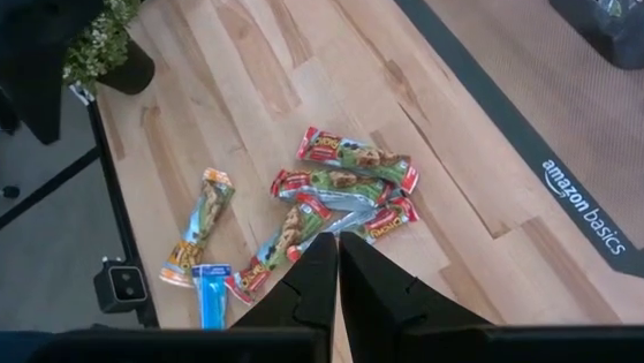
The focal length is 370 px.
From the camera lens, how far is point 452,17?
41.2 centimetres

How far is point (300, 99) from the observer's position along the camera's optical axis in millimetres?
446

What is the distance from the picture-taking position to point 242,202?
433mm

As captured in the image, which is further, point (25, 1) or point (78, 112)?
point (78, 112)

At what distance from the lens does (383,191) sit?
0.368 metres

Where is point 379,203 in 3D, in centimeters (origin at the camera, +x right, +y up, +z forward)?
(5.5, -2.1, 36.2)

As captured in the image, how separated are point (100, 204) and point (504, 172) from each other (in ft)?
5.615

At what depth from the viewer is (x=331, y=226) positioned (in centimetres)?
38.6

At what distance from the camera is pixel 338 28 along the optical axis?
0.456m

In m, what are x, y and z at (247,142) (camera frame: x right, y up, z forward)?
(-0.091, 0.047, 0.453)

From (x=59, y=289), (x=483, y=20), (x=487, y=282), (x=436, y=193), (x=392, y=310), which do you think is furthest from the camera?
(x=59, y=289)

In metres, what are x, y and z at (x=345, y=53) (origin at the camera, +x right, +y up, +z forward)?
(0.027, 0.150, 0.443)

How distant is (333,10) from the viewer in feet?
1.525

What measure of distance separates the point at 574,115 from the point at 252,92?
0.343 m

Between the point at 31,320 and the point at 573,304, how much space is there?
200.6 centimetres

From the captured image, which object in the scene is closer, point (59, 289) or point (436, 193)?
point (436, 193)

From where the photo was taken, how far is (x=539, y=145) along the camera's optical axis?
35.1 cm

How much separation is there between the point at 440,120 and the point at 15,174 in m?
2.260

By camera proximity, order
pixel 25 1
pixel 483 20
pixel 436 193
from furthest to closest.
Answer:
pixel 483 20 → pixel 436 193 → pixel 25 1

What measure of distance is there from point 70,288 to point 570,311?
181.4 cm

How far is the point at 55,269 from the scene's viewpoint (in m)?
1.607

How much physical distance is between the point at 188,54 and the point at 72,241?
1.501m

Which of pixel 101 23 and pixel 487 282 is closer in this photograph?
pixel 487 282
